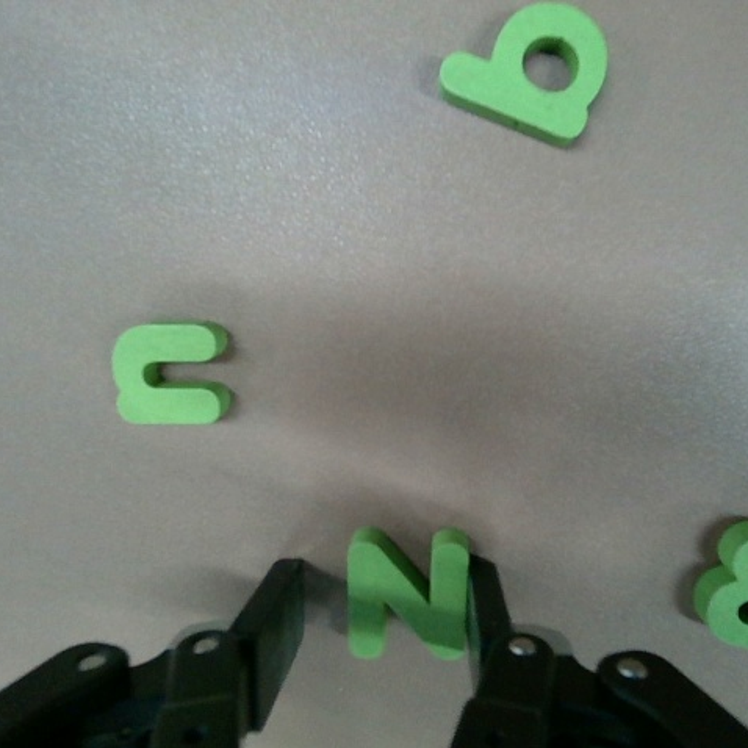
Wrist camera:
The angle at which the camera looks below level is 79°.
